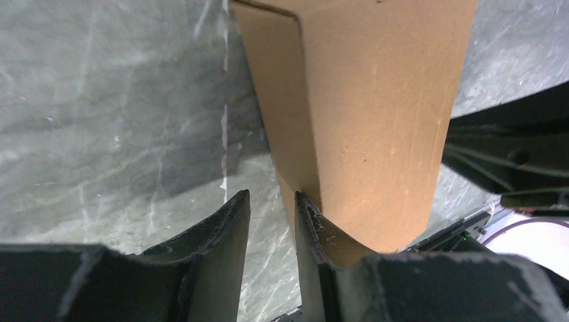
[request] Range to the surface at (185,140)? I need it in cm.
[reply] roughly 13.9 cm
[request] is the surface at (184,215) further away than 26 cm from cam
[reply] no
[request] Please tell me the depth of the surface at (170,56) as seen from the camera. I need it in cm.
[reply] roughly 11.7 cm
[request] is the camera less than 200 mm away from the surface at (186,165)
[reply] yes
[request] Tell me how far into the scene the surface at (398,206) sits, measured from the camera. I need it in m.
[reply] roughly 0.173 m
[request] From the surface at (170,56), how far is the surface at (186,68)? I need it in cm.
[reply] roughly 0.8 cm
